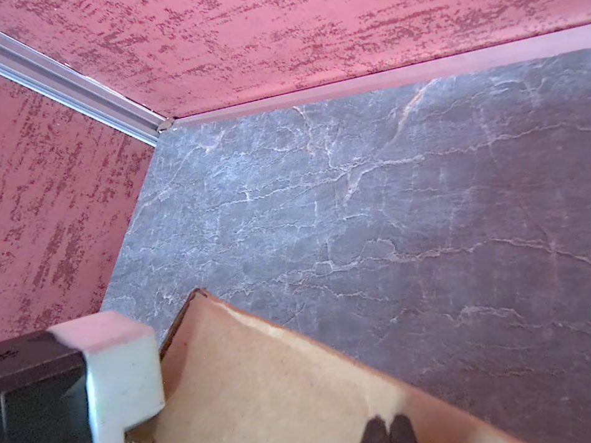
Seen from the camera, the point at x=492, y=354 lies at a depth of 0.227m.
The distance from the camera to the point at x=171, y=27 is 0.429m.
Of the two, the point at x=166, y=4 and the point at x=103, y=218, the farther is the point at x=103, y=218.
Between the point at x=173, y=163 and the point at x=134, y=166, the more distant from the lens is the point at x=134, y=166.
